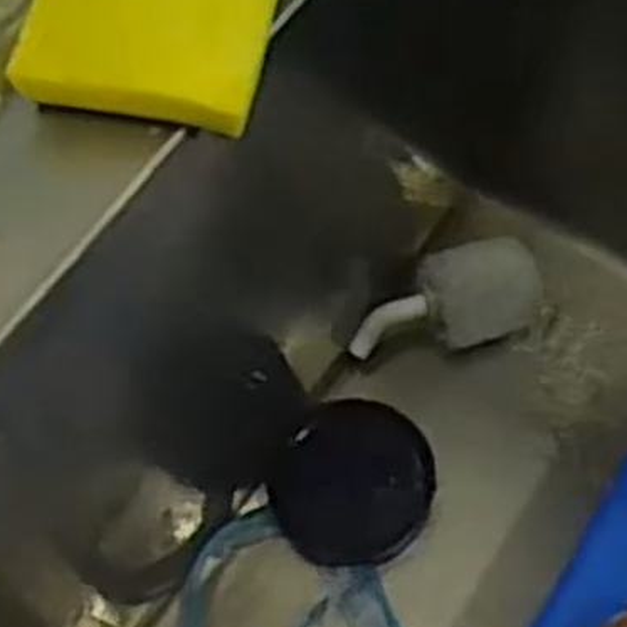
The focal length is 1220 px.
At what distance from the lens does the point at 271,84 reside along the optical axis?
0.848 meters

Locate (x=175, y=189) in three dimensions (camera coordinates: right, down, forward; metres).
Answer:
(-0.093, -0.085, 0.831)

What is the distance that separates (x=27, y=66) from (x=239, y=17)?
8.7 centimetres

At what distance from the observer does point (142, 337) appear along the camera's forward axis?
821mm

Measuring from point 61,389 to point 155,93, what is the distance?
330 millimetres

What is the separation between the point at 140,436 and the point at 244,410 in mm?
87

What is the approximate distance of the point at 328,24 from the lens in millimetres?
837

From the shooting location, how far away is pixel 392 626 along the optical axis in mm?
775

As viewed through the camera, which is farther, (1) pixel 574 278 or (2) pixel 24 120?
(1) pixel 574 278

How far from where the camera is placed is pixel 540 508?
81.2 centimetres

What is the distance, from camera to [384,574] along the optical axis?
0.787 metres

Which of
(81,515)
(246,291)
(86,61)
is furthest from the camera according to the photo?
(246,291)

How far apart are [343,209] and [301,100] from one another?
0.089 meters

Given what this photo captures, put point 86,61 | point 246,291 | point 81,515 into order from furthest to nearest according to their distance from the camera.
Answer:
1. point 246,291
2. point 81,515
3. point 86,61

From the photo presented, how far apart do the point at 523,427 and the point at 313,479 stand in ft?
0.505

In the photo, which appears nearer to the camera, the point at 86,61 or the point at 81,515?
the point at 86,61

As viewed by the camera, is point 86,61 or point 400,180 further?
point 400,180

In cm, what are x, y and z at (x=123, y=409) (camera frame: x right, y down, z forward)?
(-12.5, 6.3, 81.3)

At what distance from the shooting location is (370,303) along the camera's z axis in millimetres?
869

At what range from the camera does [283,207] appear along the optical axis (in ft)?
2.866

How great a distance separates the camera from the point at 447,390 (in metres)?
0.860

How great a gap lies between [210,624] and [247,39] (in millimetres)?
432

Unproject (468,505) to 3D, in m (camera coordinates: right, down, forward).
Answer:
(0.104, 0.129, 0.815)
